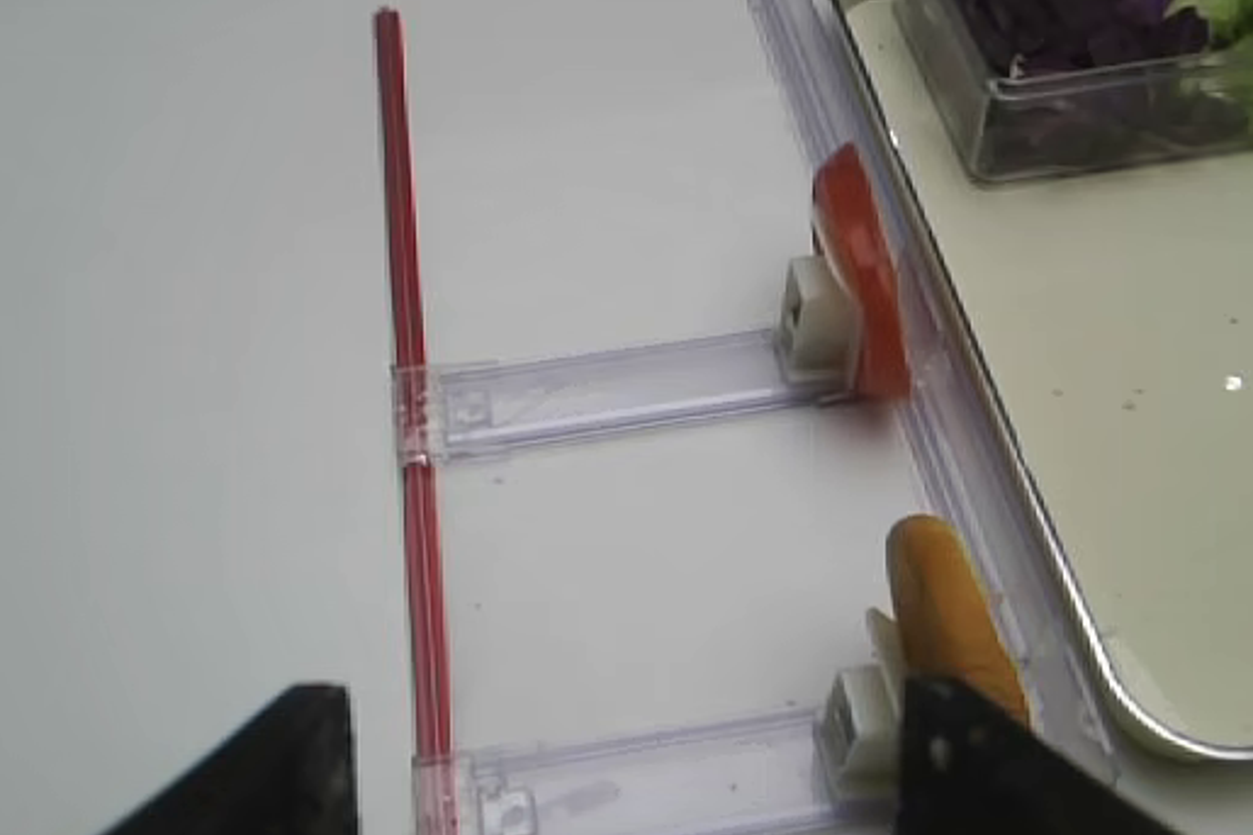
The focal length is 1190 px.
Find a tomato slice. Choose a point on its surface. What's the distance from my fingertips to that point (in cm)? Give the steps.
Where the fingertips would meet: pixel (628, 764), depth ~ 12.1 cm
Tomato slice: pixel (850, 234), depth ~ 36.1 cm
Forward = object depth - fingertip depth = 36.1 - 12.1 = 24.0 cm
Right of the fingertips ~ 6.9 cm
Down from the fingertips ~ -10.5 cm
Total distance = sqrt(forward**2 + right**2 + down**2) = sqrt(24.0**2 + 6.9**2 + (-10.5)**2) = 27.1 cm
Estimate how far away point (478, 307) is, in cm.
43.1
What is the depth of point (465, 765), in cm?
33.9
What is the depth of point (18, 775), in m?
0.344
